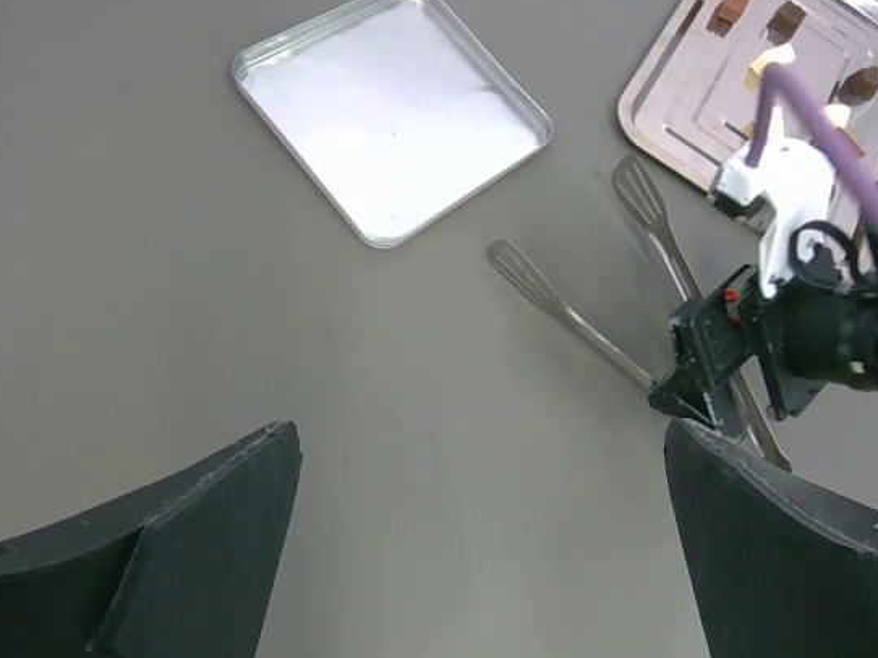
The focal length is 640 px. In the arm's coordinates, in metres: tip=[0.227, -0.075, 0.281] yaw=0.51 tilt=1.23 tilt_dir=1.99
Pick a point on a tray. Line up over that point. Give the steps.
Tray: pixel (379, 93)
Going straight down, the gripper lands at: (384, 527)
Gap right in the picture ≈ -0.022 m
Gap up in the picture ≈ 0.323 m
Picture right, in the arm's axes = (cos(yaw), sin(yaw)) = (cos(0.51), sin(0.51)) = (0.873, 0.488)
Picture up, in the arm's axes = (-sin(yaw), cos(yaw)) = (-0.488, 0.873)
Move = gap right × picture right + gap up × picture up = -0.022 × (0.873, 0.488) + 0.323 × (-0.488, 0.873) = (-0.177, 0.271) m
Target = tip + move = (0.227, -0.075) + (-0.177, 0.271) = (0.050, 0.196) m
Length of the move = √((-0.177)² + 0.271²) = 0.324 m
Lined up before the move (within 0.02 m)? 0.324 ≥ 0.02, so no
